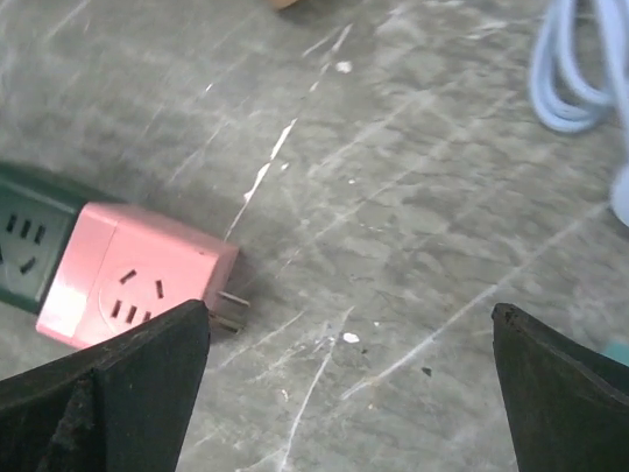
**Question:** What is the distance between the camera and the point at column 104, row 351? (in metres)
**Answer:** About 0.105 m

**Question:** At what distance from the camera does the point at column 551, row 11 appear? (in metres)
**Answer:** About 0.238 m

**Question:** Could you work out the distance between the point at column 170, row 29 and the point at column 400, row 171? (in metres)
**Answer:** About 0.145 m

